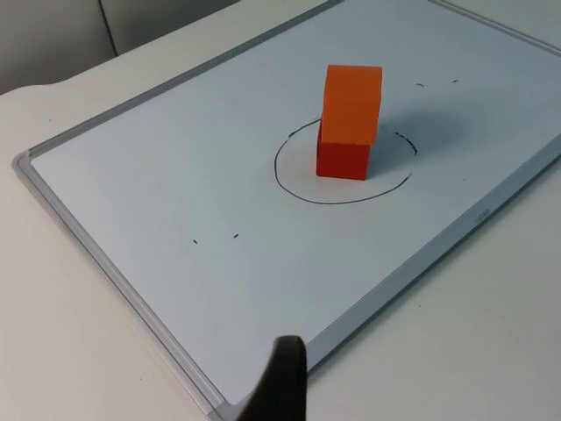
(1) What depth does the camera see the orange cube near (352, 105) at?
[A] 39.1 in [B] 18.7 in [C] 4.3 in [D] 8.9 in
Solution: B
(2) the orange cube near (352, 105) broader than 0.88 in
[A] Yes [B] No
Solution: A
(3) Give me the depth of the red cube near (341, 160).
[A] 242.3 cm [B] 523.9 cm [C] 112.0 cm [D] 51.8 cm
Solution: D
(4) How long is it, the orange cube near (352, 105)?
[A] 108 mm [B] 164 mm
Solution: A
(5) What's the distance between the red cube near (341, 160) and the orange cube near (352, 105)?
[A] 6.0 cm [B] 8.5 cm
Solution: A
